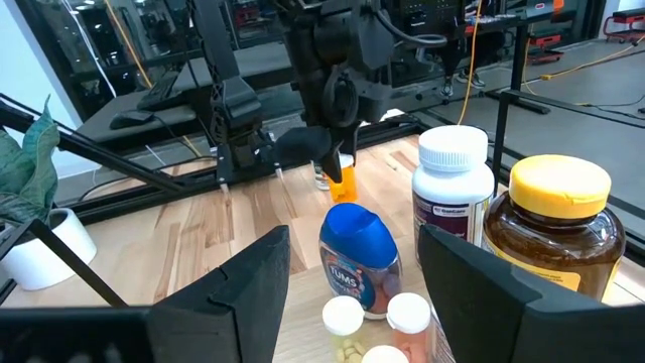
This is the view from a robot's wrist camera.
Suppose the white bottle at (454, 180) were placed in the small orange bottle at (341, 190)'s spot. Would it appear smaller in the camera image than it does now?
yes
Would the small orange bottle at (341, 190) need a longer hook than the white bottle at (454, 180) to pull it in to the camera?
yes
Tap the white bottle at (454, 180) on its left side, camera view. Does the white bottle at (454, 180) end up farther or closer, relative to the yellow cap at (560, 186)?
closer
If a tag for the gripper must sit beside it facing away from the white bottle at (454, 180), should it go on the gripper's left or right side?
left
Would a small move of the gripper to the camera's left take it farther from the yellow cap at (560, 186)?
yes
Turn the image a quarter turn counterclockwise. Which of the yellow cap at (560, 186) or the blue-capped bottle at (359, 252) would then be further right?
the blue-capped bottle
